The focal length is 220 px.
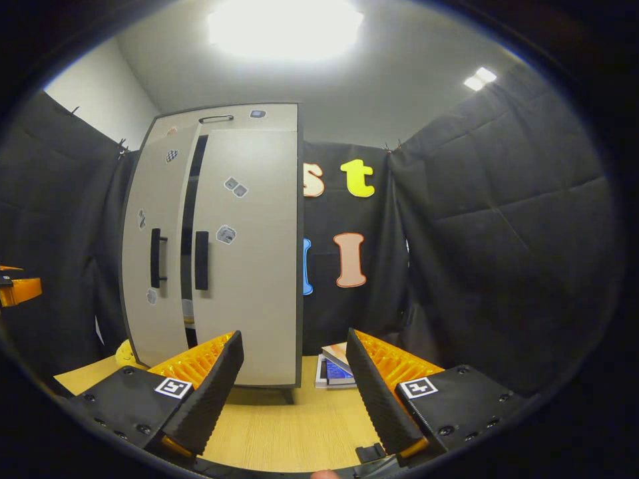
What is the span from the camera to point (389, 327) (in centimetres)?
109.0

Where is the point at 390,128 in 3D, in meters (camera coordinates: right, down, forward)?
(0.530, -0.893, 1.274)

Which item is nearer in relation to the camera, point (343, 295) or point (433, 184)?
point (433, 184)

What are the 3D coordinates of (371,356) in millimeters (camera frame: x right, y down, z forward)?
(33, 78, 106)

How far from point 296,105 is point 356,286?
998 millimetres

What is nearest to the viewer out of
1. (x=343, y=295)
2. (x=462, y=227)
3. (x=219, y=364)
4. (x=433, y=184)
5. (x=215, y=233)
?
(x=219, y=364)

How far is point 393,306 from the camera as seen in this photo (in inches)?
43.80

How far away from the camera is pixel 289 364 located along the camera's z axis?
1.486 ft

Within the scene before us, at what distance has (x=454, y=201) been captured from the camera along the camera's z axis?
76.1cm

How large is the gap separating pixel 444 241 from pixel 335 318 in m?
0.700

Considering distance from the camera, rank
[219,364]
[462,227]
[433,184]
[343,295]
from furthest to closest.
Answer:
[343,295], [433,184], [462,227], [219,364]

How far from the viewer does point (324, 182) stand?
46.21 inches

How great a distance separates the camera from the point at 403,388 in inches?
2.48

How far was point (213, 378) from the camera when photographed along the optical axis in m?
0.072

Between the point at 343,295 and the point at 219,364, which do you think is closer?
the point at 219,364

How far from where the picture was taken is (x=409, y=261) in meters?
1.122

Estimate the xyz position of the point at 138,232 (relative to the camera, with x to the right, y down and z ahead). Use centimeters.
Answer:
(-46.5, -2.5, 40.3)

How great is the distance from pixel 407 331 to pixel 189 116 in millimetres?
1526

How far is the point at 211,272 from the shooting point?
41.8cm

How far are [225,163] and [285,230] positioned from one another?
9.36 inches

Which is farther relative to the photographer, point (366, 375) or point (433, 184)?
point (433, 184)

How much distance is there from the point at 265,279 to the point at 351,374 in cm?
51.5

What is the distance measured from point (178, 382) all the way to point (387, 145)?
1.573 meters
